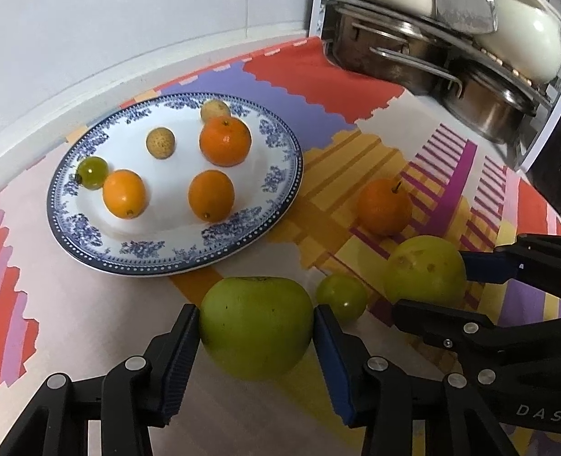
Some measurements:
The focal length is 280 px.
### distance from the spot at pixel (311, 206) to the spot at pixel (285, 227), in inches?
1.2 inches or so.

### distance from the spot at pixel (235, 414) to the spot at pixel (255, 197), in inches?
5.5 inches or so.

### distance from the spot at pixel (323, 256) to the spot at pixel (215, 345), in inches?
4.1 inches or so.

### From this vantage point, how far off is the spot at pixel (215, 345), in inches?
Estimated at 3.9 inches.

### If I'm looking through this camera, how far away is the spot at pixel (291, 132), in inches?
The camera is 9.5 inches from the spot at pixel (291, 132).

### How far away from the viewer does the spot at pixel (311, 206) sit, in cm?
It's about 20.9 centimeters away.

